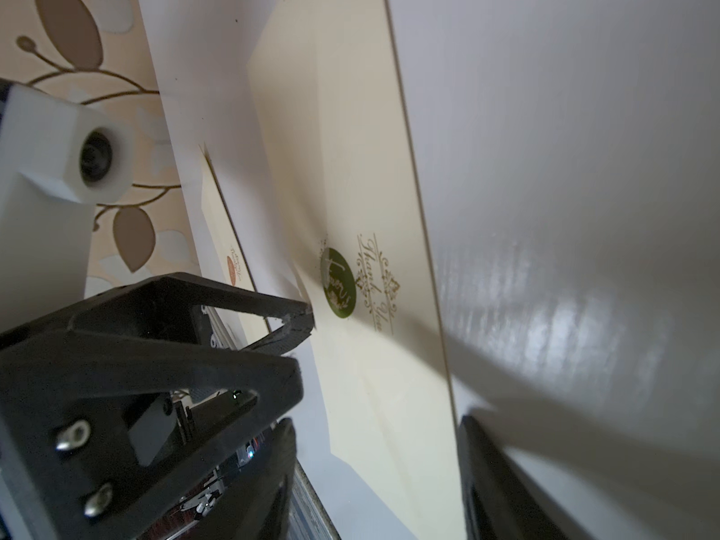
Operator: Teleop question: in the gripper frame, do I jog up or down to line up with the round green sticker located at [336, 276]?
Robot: up
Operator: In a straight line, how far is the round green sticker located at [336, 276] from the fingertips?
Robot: 0.067 m
